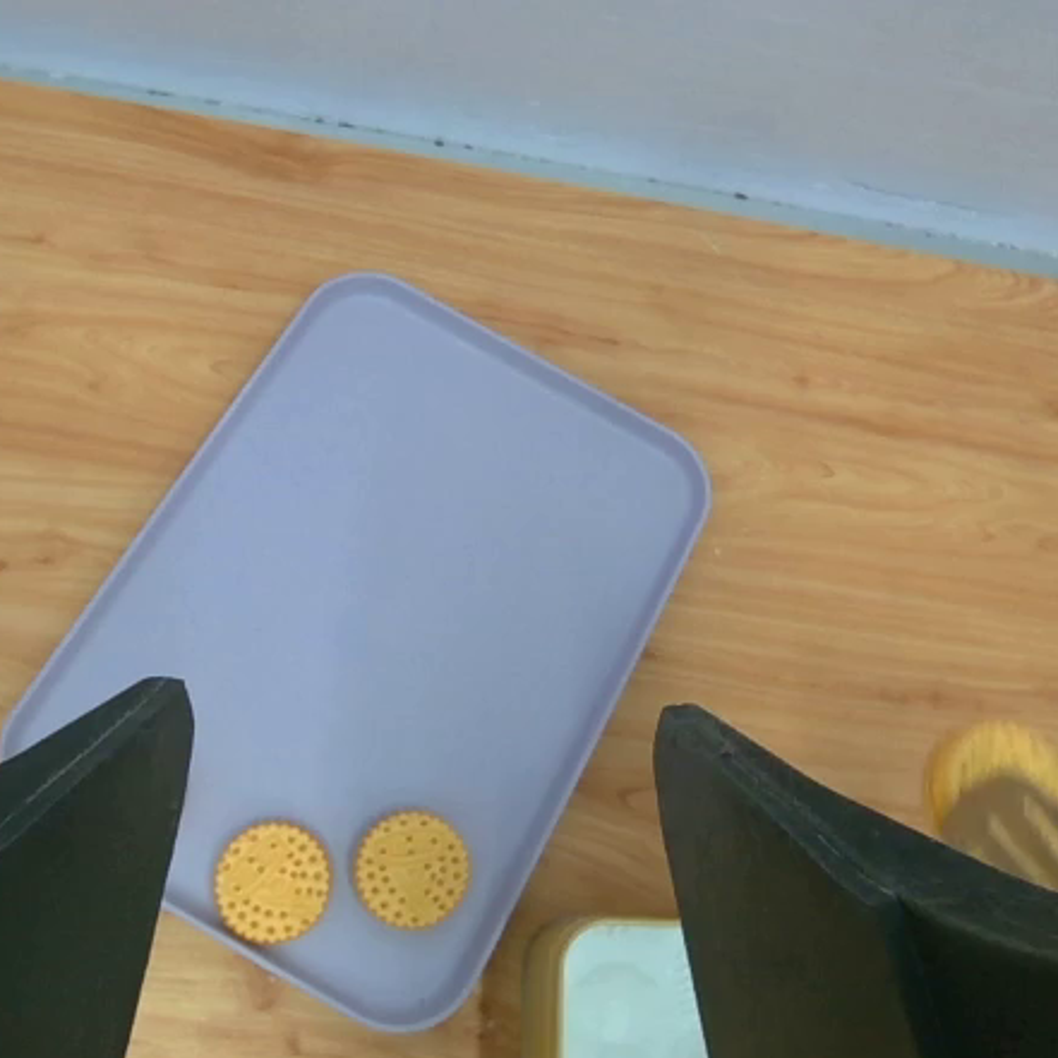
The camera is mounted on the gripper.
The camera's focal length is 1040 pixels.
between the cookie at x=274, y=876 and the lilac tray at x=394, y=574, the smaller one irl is the cookie.
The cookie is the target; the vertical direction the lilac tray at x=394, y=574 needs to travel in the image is down.
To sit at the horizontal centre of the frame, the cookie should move right.
